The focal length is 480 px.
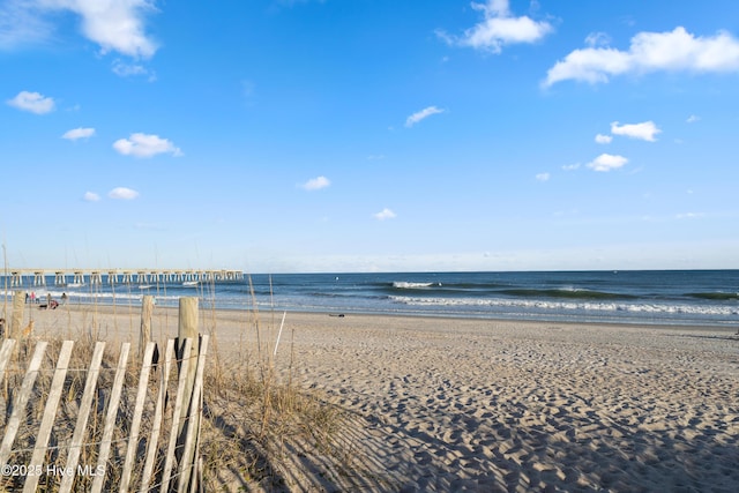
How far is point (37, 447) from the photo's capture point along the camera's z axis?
104 inches

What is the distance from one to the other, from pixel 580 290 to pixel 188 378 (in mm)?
46691

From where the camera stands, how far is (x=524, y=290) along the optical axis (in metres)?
44.8

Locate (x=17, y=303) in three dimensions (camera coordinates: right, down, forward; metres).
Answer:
(-5.19, 0.84, 7.02)

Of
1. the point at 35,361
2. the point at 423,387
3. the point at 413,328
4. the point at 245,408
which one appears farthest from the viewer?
the point at 413,328

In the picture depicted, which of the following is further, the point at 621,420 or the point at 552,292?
the point at 552,292

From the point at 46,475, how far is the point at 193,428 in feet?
3.30

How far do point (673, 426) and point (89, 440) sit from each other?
6.26 m

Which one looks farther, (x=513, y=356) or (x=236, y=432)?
(x=513, y=356)

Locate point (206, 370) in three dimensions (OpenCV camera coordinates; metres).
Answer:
(-2.06, 1.56, 5.99)

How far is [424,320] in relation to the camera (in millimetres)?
21328

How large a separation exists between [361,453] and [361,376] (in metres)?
3.80

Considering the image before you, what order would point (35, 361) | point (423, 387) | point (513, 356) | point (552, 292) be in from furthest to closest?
point (552, 292) → point (513, 356) → point (423, 387) → point (35, 361)

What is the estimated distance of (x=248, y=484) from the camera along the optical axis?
151 inches

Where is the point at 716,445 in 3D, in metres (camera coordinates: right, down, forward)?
(3.70, 2.12, 5.07)

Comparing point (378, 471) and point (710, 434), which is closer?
point (378, 471)

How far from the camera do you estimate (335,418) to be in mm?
5582

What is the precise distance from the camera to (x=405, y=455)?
4715mm

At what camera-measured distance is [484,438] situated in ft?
17.3

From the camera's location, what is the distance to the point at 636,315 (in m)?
24.2

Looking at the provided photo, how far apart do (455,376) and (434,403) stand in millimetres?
2060

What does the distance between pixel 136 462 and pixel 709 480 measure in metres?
4.91

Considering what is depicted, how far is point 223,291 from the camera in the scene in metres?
47.9
